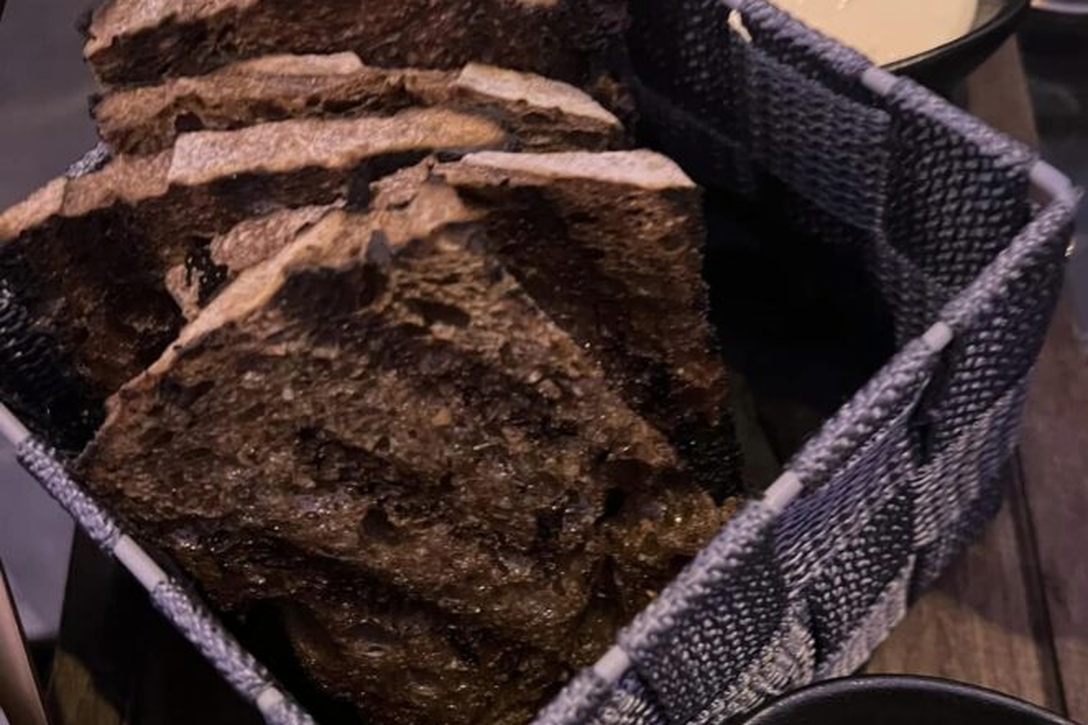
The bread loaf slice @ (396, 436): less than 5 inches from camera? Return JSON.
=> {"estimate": false}
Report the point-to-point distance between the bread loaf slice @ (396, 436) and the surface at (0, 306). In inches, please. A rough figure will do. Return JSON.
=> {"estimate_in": 3}
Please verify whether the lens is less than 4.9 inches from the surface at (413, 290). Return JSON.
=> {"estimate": false}
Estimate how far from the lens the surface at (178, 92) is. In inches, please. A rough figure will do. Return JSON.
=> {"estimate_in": 12}
